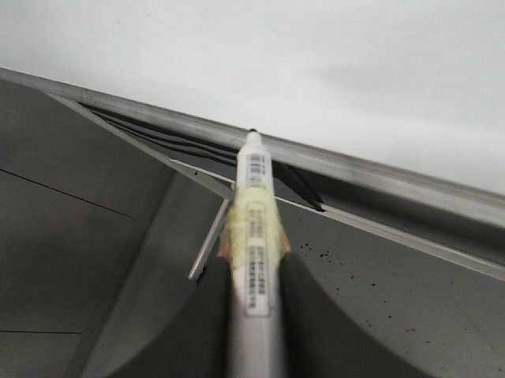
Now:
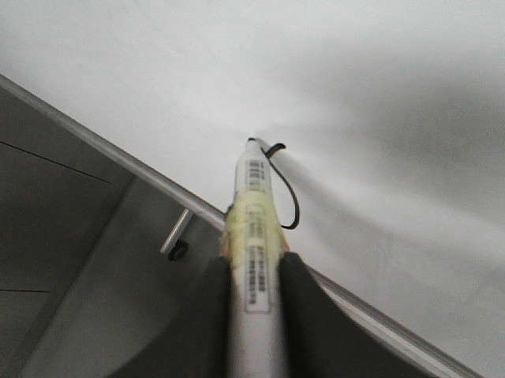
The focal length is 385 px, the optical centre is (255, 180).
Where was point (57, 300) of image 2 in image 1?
[90, 342]
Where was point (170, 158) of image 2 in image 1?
[200, 90]
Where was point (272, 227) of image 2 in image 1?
moved
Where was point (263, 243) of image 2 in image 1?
moved
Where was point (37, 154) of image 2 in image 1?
[65, 192]
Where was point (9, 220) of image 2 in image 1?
[42, 258]
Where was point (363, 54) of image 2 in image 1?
out of view
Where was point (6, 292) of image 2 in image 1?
[41, 334]
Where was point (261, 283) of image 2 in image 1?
moved
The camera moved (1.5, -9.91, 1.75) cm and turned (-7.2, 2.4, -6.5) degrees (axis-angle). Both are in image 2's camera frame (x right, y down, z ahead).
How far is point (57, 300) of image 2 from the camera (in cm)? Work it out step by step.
In image 1: (90, 342)
Lens distortion: small
Without the rotation = (90, 342) rotated by (7.2, -2.4, 6.5) degrees = (63, 270)
Disparity in y = 270 − 300 = -30 px
Pixels from centre = 270 − 180 = 90 px
Depth = (focal length × move down − pixels from centre × move ahead) ÷ disparity = (385 × (-9.91) − 90 × 1.75) ÷ (-30) = (-3815.35 − 157.5) ÷ (-30) = -3972.85 ÷ (-30) = 132.4 cm
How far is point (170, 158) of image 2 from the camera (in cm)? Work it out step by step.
In image 1: (200, 90)
Lens distortion: small
Without the rotation = (200, 90) rotated by (7.2, -2.4, 6.5) degrees = (195, 29)
Disparity in y = 29 − 158 = -129 px
Pixels from centre = 29 − 180 = -151 px
Depth = (focal length × move down − pixels from centre × move ahead) ÷ disparity = (385 × (-9.91) − (-151) × 1.75) ÷ (-129) = (-3815.35 − (-264.25)) ÷ (-129) = -3551.1 ÷ (-129) = 27.5 cm
